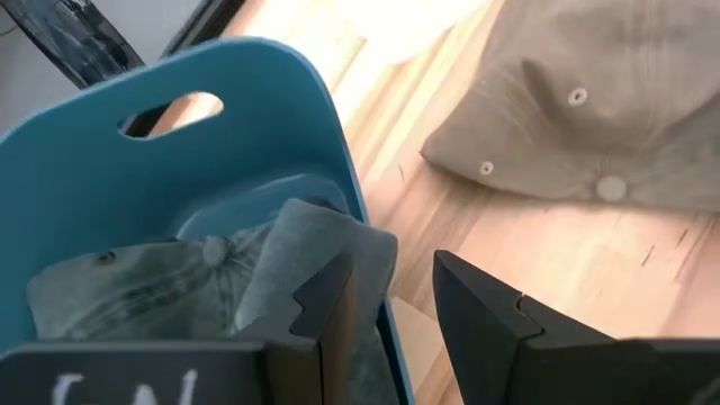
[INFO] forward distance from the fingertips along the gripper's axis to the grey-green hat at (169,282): 6.9 centimeters
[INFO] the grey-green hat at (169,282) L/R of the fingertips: left
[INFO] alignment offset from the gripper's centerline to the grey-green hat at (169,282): 11.3 centimeters to the left, 4.8 centimeters down
